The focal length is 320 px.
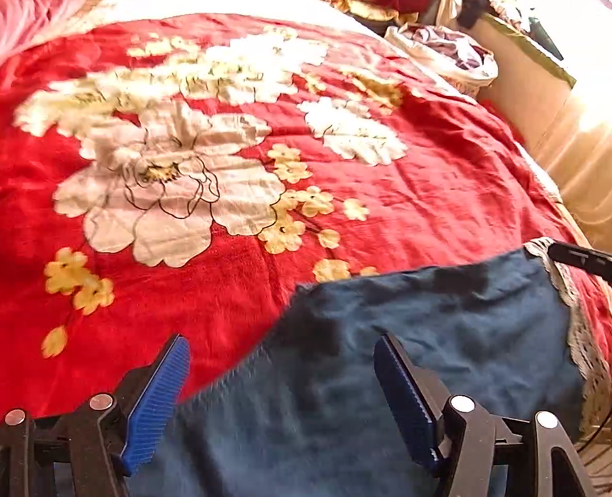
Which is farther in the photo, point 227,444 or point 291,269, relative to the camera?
point 291,269

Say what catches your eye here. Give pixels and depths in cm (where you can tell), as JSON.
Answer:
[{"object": "red flowered blanket", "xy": [228, 292], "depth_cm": 17.0}, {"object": "white lace hem", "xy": [579, 339]}, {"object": "blue denim pants", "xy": [426, 344], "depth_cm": 16.8}]

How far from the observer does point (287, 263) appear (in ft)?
0.62

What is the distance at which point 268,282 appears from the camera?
180mm

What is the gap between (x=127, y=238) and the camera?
0.544ft

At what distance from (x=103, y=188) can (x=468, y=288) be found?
0.841ft

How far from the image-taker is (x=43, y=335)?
0.12 m

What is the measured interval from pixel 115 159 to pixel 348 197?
0.17 metres

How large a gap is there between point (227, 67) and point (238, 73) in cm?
2.2

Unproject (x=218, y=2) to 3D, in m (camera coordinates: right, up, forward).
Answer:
(-0.191, 0.587, 0.573)

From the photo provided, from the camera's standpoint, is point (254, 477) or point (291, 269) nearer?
point (254, 477)

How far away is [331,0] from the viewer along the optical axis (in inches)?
46.86

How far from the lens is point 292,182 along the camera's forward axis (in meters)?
0.23

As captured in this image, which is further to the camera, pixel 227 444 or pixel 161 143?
pixel 161 143

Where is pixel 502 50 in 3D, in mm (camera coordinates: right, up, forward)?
(1087, 1074, 1243)

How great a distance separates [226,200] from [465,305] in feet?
0.56

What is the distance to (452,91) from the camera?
0.47 meters

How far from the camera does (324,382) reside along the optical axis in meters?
0.14
